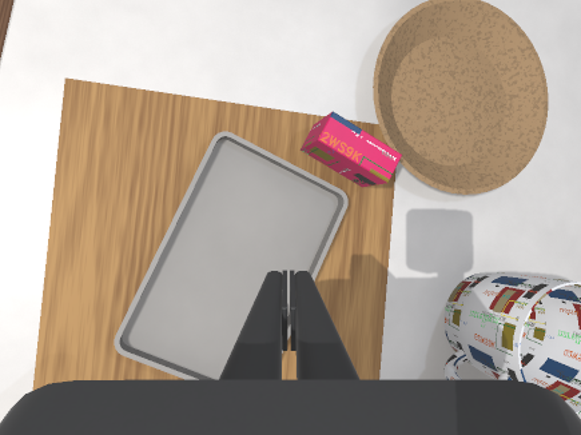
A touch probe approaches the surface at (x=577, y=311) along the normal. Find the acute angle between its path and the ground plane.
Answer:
~2°
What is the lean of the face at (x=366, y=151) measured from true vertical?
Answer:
~90°
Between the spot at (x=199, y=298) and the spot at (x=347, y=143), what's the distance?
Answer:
~6 inches
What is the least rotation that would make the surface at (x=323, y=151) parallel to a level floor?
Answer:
~89°
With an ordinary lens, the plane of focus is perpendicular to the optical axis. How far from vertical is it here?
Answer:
~76°
